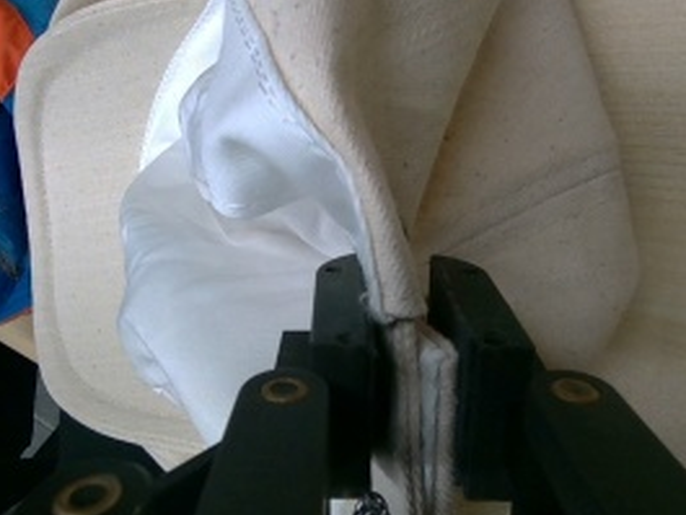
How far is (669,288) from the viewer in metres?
0.137

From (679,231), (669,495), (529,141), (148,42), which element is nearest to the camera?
(669,495)

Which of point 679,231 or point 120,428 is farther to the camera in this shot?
point 120,428

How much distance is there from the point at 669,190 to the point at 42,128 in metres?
0.226

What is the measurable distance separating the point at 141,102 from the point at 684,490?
210mm

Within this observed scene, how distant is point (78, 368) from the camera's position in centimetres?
23.2

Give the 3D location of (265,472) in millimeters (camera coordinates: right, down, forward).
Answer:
(-8, 21, 56)

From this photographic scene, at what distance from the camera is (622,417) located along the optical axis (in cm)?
6.4

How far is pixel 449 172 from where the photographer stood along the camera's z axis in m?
0.105

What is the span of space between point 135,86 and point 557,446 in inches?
7.86

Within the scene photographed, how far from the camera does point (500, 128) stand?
0.354ft

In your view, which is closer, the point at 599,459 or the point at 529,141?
the point at 599,459

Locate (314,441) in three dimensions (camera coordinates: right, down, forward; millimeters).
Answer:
(-3, 20, 60)

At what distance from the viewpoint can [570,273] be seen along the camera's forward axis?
108 mm

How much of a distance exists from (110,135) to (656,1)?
0.189 meters

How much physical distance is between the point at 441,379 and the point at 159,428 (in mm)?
173

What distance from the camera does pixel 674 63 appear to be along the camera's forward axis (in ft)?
0.438

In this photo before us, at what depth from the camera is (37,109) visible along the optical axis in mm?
226

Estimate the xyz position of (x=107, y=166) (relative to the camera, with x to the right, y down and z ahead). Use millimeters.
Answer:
(-94, -36, 227)

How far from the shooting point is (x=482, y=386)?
2.81 inches

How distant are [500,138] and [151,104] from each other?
15.0cm

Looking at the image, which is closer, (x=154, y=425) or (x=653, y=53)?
(x=653, y=53)

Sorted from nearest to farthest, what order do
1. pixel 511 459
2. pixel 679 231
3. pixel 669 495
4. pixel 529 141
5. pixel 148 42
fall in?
1. pixel 669 495
2. pixel 511 459
3. pixel 529 141
4. pixel 679 231
5. pixel 148 42
